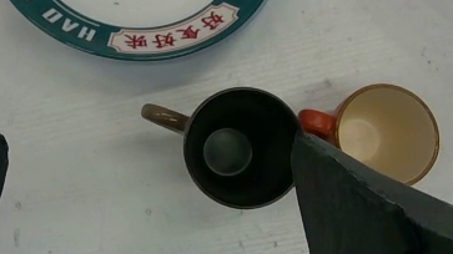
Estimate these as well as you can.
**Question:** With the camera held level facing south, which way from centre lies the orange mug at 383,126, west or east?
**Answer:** west

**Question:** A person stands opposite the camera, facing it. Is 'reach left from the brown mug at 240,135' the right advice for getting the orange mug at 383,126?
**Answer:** yes

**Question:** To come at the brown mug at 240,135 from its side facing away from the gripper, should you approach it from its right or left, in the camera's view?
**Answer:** right

